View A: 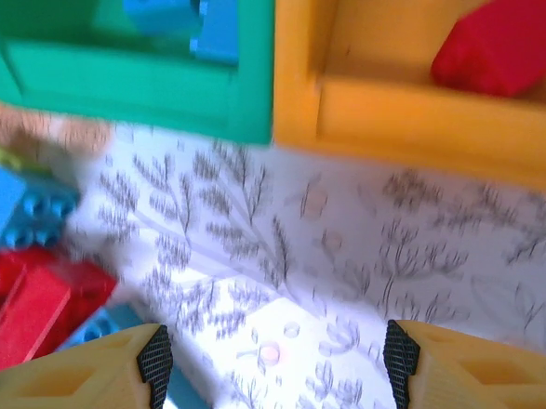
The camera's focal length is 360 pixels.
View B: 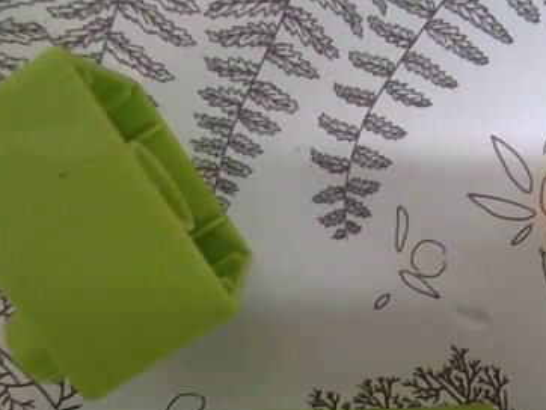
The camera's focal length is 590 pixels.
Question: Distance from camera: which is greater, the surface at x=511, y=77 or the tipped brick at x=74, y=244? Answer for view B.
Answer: The surface at x=511, y=77 sits farther back.

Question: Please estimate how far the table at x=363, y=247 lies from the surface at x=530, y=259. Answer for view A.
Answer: Around 6.5 cm, point to point.

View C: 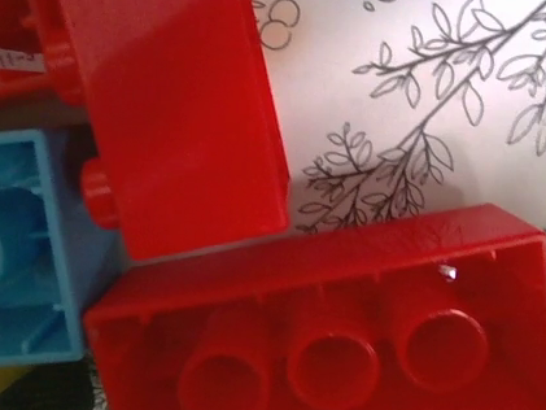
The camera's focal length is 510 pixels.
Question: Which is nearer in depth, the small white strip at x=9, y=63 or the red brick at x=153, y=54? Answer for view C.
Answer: The red brick is closer to the camera.

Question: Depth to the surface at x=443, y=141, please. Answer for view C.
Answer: 8.7 cm, roughly.

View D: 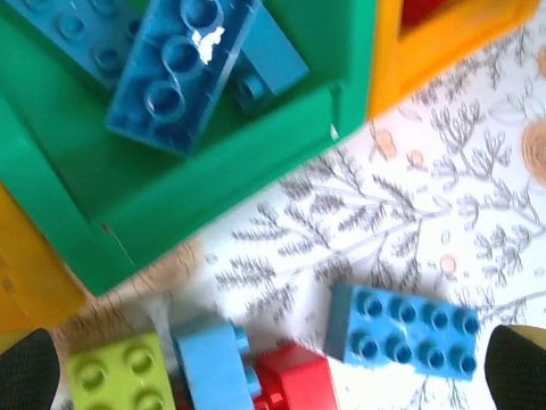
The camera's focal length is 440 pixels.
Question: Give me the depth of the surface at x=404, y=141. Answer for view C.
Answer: Around 8.7 cm.

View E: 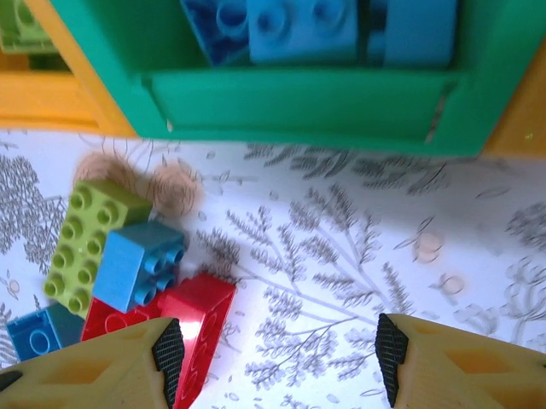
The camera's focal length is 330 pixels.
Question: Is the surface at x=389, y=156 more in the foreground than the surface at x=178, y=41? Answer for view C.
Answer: no

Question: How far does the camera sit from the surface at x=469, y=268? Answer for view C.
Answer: Looks like 8.3 cm.

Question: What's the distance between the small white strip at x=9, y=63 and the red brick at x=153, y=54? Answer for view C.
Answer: I get 4.0 cm.

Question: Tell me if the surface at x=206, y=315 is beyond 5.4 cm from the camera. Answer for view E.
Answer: yes

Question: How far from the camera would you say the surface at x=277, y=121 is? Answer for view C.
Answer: Looks like 8.7 cm.

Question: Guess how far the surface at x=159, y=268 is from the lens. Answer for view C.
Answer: Depth: 8.8 cm.

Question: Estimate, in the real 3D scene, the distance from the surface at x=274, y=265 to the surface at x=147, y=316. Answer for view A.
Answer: It's about 6.3 cm.

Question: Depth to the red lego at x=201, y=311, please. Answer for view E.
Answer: Depth: 13.3 cm.

